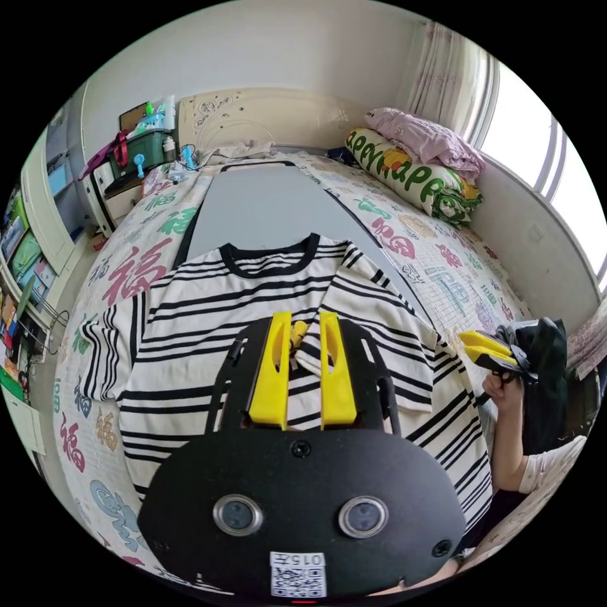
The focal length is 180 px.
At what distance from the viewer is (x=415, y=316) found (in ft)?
1.312

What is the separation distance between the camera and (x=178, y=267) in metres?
0.410

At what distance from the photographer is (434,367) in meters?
0.337

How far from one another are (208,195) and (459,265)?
1281 mm

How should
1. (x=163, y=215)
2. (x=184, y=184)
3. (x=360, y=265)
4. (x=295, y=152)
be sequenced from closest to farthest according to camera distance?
(x=360, y=265) < (x=163, y=215) < (x=184, y=184) < (x=295, y=152)

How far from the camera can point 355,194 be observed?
0.883 metres

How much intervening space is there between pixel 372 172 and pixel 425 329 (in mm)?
1574

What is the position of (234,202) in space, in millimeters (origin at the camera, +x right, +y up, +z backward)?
(-305, 451, -636)

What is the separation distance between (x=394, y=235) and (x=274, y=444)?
80.8 cm

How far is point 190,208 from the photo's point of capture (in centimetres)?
63.3

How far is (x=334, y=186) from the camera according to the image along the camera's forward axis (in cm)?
90.2

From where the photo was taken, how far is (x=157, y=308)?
0.343 metres

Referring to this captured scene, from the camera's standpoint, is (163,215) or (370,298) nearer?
(370,298)

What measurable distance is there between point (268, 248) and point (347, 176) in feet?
3.850

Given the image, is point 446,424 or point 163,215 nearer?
point 446,424

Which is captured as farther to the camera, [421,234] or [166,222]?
[421,234]

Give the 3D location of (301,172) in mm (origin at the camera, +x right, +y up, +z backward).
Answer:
(-30, 905, -968)

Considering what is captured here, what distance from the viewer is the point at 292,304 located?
0.384 metres

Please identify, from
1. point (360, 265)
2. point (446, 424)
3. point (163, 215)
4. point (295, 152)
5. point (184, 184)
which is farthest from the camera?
point (295, 152)

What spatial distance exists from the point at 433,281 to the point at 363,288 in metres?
0.329

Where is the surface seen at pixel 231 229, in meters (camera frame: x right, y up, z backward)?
(-0.246, 0.264, -0.521)

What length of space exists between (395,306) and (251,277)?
1.174 feet

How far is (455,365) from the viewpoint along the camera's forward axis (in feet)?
1.118
